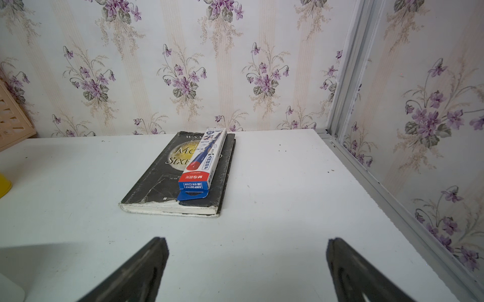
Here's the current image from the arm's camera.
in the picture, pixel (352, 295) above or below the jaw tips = below
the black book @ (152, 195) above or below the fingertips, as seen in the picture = above
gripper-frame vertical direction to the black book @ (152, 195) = down
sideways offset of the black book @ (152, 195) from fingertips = 14.6 cm to the left
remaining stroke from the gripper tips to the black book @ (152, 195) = 14.5 cm
